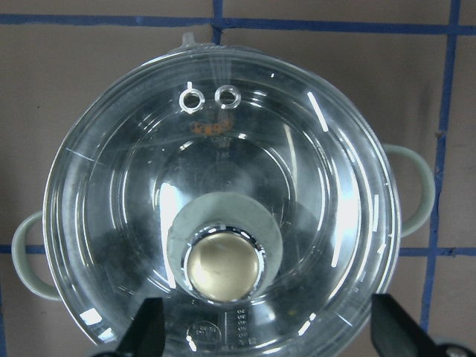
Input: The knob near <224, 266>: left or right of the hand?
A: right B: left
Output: B
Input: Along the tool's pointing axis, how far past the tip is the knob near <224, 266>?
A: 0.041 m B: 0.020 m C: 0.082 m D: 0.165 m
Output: B
